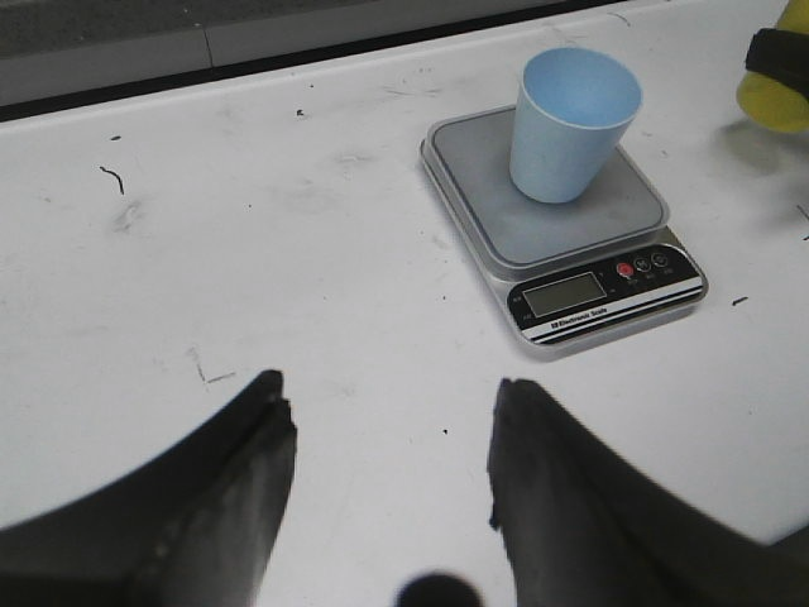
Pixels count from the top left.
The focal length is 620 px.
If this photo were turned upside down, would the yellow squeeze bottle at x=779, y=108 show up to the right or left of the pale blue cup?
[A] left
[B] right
A
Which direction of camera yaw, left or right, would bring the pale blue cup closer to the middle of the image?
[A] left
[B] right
B
